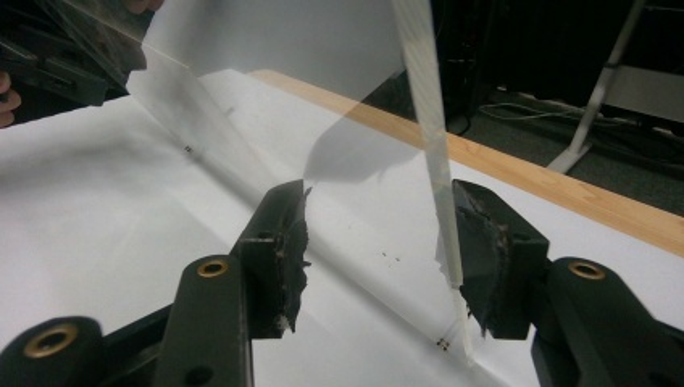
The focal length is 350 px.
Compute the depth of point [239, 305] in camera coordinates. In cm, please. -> approx. 6.0cm
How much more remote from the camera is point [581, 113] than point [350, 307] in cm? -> approx. 153.2cm
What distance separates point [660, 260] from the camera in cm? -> approx. 25.0cm
